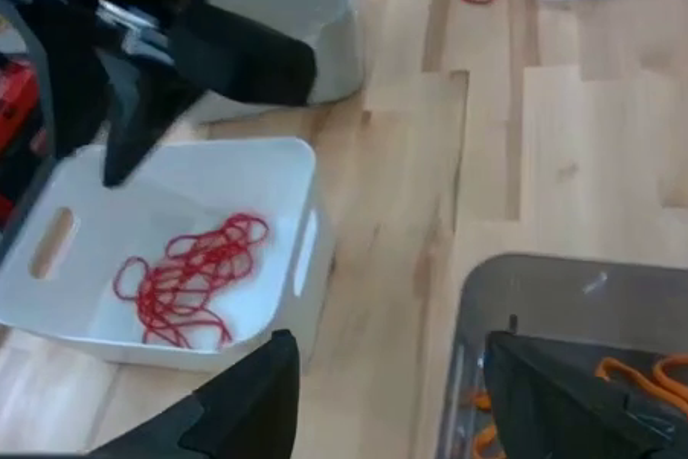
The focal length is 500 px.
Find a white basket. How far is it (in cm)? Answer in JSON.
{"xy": [200, 182], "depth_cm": 36.0}
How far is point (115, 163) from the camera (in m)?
0.238
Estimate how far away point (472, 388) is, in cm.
28.1
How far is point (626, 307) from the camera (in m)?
0.245
